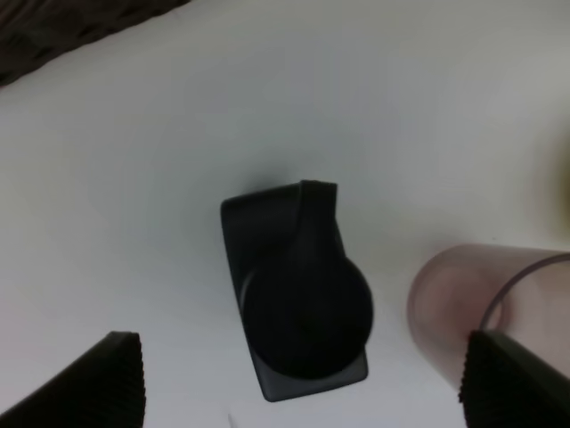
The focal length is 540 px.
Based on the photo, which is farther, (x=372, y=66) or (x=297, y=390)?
(x=372, y=66)

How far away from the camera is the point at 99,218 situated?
257 millimetres

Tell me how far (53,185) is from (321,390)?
6.48 inches

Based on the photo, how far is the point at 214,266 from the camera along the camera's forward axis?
10.26 inches

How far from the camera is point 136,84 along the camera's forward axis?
0.26 metres

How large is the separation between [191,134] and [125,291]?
0.08 m

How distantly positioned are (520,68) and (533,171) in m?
0.05

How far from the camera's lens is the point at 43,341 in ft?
0.84

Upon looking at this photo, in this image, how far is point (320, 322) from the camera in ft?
0.42

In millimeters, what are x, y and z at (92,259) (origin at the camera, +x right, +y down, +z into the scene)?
(-91, 22, 257)

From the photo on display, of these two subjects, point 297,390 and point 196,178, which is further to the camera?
point 196,178

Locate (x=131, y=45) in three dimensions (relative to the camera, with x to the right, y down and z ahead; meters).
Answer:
(-0.072, -0.077, 0.255)

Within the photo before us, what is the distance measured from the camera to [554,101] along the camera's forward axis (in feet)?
0.88

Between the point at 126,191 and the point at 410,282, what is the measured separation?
14.4 cm

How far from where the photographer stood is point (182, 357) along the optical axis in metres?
0.26

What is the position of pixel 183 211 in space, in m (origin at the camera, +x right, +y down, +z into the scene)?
(-0.048, 0.000, 0.259)

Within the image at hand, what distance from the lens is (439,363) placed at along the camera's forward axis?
240 mm

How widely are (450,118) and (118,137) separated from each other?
0.524 feet

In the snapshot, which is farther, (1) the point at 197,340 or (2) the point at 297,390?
(1) the point at 197,340

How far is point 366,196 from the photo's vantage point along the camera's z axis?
0.866 feet

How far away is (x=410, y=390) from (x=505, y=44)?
17.5 cm
